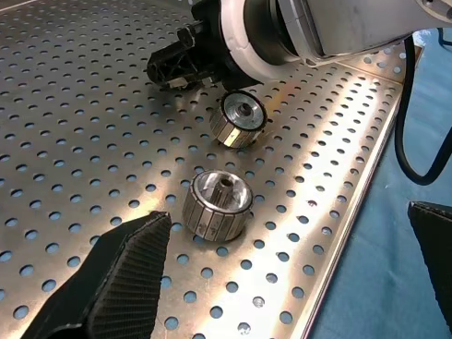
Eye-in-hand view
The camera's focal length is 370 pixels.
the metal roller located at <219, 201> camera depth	207 mm
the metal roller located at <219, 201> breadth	36 mm
